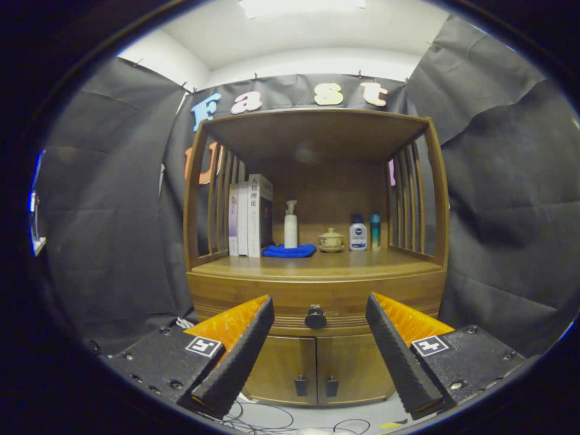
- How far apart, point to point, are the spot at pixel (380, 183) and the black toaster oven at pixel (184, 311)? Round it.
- Black toaster oven not visible
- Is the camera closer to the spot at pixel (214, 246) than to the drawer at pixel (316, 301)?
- No
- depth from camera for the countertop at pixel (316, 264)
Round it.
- 45 centimetres
